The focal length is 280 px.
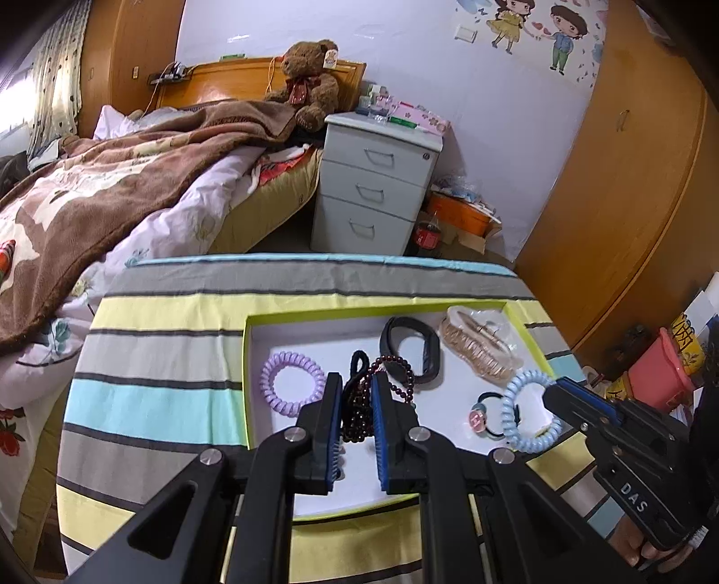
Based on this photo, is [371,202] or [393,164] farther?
[371,202]

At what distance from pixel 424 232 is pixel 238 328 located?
97.0cm

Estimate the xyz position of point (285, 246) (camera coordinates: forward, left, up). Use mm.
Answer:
(1061, 281, 250)

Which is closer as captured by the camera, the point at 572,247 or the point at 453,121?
the point at 572,247

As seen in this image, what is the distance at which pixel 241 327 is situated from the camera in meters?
0.231

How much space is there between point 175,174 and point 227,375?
2.107ft

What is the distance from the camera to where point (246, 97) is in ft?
3.594

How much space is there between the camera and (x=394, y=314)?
24.8cm

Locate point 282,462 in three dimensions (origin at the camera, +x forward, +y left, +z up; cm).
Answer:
(6.5, 2.0, -4.2)

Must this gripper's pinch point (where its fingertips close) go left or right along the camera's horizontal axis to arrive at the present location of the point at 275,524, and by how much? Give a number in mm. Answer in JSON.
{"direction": "left", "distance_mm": 17}

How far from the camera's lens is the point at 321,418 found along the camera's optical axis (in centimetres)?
8.6

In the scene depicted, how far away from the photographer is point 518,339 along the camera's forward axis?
0.883 feet

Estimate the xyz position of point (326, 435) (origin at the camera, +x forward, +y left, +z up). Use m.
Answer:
(0.078, 0.009, -0.039)

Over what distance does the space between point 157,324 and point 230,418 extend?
12.2 centimetres

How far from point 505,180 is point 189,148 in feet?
4.377

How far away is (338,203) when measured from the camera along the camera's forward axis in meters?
0.979

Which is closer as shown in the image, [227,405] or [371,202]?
[227,405]

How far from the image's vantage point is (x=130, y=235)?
36.1 cm

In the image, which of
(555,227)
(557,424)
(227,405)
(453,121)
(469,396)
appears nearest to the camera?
(557,424)

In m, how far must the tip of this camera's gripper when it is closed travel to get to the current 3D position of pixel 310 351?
0.104

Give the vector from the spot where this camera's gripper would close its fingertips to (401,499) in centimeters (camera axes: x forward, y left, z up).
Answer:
(0.2, -2.8, -7.7)

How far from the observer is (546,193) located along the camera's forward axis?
1061 millimetres

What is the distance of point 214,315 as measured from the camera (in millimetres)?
233

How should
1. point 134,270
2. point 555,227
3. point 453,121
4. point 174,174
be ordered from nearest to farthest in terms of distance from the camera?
point 134,270, point 174,174, point 555,227, point 453,121

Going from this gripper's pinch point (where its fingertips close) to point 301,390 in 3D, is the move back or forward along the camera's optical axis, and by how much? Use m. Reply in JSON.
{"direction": "forward", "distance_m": 0.071}

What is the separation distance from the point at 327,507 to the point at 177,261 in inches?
11.55

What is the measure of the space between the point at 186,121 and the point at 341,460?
49.39 inches
